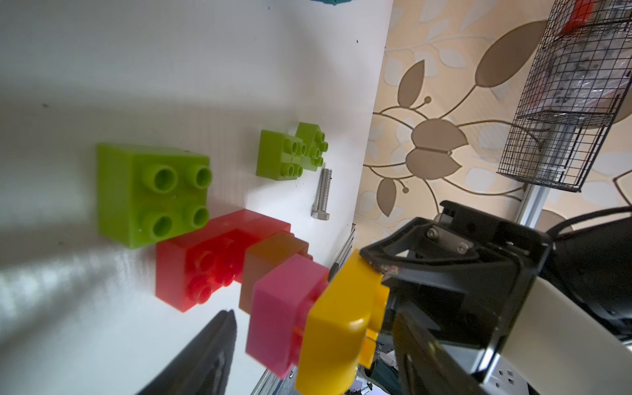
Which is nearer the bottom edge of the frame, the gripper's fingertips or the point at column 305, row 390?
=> the point at column 305, row 390
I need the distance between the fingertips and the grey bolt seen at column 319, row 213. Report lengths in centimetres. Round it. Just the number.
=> 19
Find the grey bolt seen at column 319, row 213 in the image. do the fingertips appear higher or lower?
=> lower
